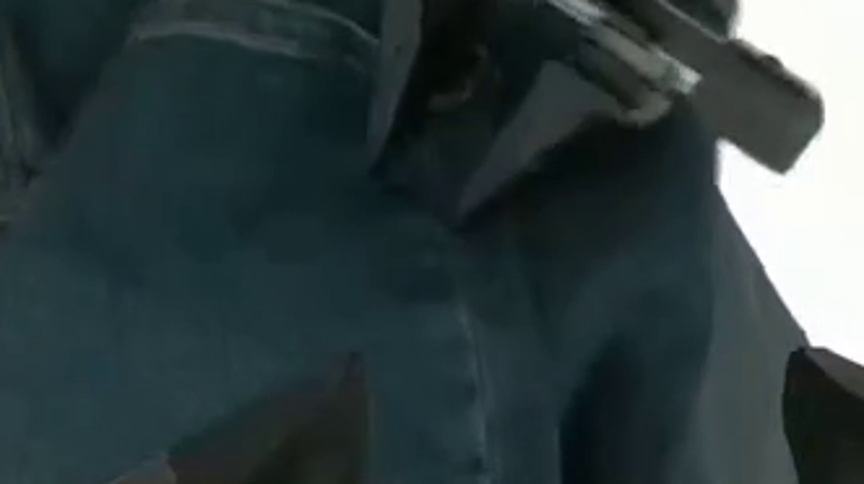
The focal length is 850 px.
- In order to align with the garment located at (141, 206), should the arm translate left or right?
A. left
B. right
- A.
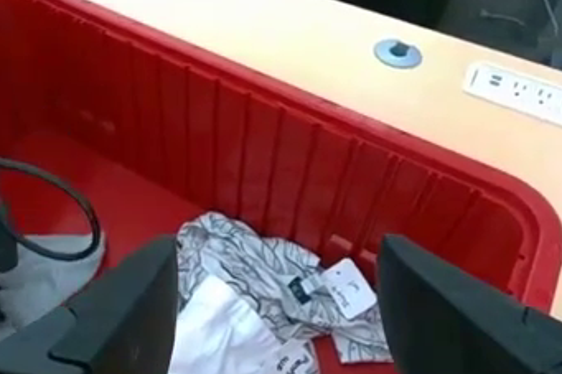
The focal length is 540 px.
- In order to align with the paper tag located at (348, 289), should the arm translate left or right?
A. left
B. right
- B.
